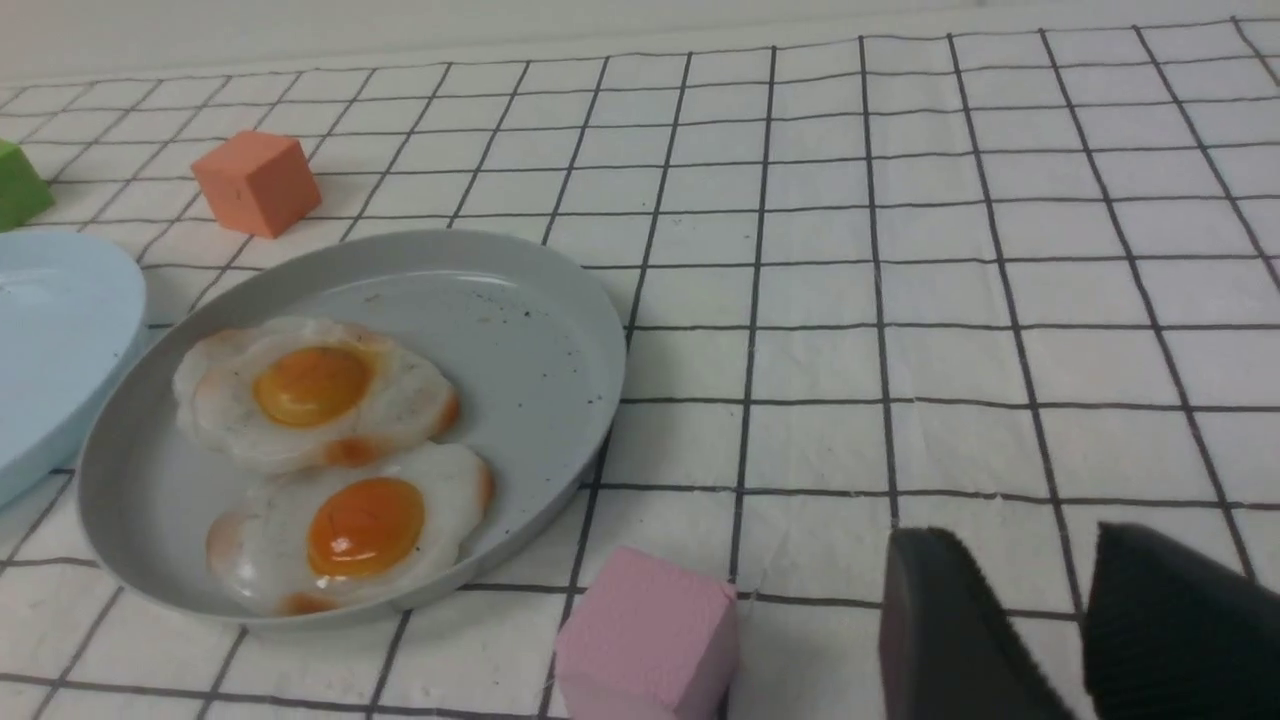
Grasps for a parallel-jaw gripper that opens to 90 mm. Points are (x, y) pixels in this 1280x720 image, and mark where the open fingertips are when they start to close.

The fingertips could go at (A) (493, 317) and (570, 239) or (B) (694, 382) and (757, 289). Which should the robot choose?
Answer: A

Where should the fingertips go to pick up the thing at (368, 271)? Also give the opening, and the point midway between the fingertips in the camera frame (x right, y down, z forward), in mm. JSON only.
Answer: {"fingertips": [[216, 484], [408, 338]], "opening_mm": 86, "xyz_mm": [-124, 11, 331]}

